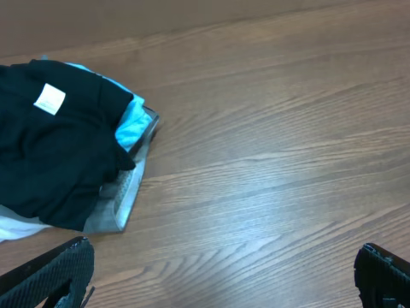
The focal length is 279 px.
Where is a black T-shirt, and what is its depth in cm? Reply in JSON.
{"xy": [38, 144], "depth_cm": 36.0}
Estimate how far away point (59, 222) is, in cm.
36.8
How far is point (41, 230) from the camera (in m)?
0.50
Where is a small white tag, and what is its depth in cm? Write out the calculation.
Location: (49, 99)
Opposite edges: (44, 111), (56, 88)
Size in pixels = √((56 − 44)² + (111 − 88)²) = 26 px
Physical size ≈ 3.3 cm
Depth = focal length × physical size / size in pixels = 279 × 3.3 / 26 = 35.4 cm
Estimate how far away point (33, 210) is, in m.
0.35
